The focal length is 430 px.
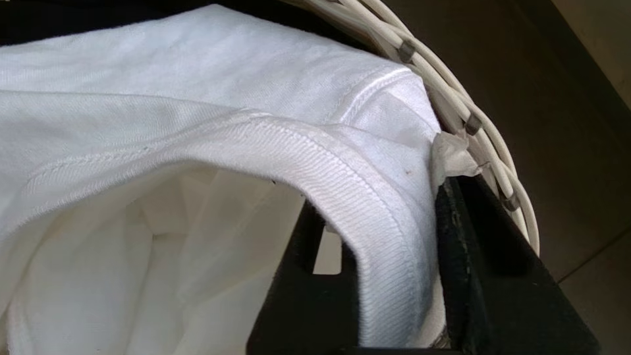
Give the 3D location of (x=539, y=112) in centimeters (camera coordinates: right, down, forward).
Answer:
(26.6, -7.6, 48.5)

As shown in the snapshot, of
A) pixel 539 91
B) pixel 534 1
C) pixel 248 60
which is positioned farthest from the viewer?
pixel 539 91

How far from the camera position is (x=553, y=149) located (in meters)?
0.50

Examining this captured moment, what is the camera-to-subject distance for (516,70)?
0.47 metres

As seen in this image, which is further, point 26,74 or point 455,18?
point 455,18

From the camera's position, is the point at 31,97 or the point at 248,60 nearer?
the point at 31,97

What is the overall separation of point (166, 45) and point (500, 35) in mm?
412

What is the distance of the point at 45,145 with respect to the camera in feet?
0.44

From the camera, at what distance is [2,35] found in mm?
217

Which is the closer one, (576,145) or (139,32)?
(139,32)

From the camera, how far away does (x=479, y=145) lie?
0.552 feet

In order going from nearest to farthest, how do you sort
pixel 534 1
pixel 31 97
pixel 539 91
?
pixel 31 97 → pixel 534 1 → pixel 539 91

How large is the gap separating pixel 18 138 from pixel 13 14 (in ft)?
0.38

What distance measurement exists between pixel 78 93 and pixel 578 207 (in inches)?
22.01

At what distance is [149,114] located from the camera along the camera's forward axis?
135 mm

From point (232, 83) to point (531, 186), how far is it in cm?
46.9

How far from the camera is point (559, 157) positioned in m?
0.50

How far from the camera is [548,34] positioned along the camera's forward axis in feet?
1.44

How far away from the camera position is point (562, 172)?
505mm

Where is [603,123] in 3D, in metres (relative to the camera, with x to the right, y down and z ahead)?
(0.342, -0.064, 0.478)

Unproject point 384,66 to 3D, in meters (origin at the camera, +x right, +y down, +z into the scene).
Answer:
(0.024, -0.038, 0.144)

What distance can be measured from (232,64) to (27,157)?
2.69 inches

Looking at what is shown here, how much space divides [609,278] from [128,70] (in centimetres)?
61.8
